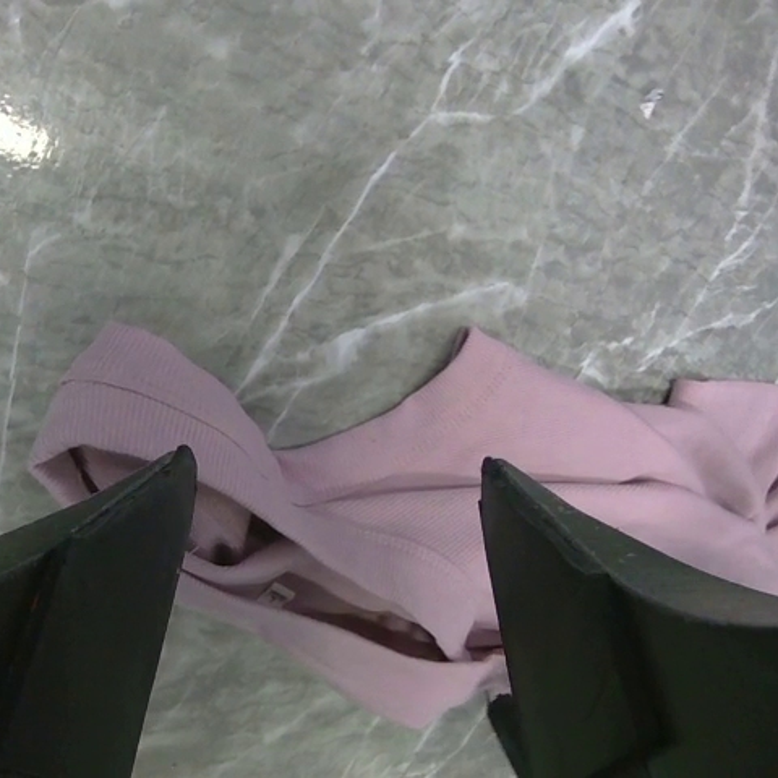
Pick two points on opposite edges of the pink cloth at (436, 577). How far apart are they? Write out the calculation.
Actual size ≈ 16.7 cm
Edges: (415, 724), (473, 330)
Size in pixels = √((473 − 415)² + (724 − 330)²) = 398 px
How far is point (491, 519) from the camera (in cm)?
13.8
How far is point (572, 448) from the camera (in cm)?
29.6
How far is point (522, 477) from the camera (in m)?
0.129
